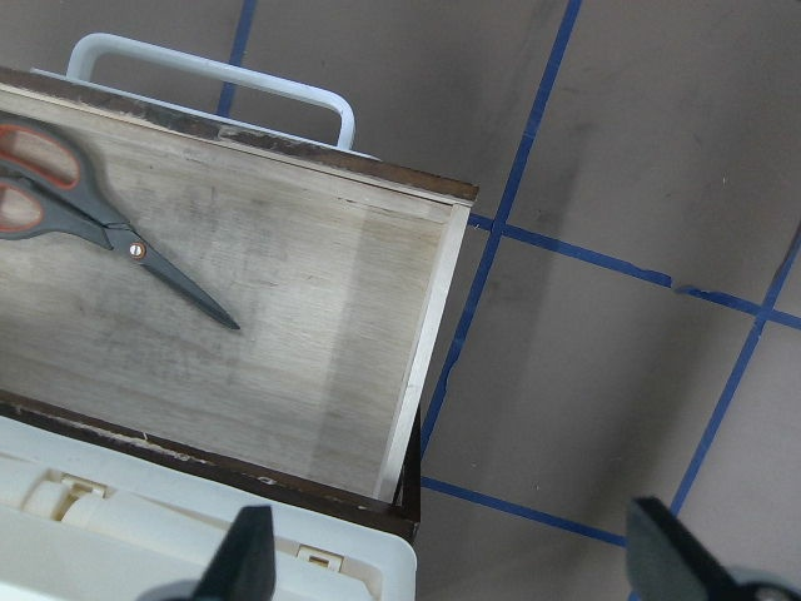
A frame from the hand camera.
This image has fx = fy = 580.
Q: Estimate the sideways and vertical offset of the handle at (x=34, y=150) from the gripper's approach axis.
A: left by 25 cm, up by 13 cm
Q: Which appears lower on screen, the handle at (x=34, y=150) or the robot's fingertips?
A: the robot's fingertips
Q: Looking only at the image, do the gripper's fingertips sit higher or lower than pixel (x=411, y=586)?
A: higher
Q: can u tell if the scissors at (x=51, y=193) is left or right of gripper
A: left
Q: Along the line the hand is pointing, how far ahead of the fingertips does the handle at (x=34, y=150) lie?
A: roughly 22 cm
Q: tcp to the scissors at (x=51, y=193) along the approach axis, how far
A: roughly 21 cm
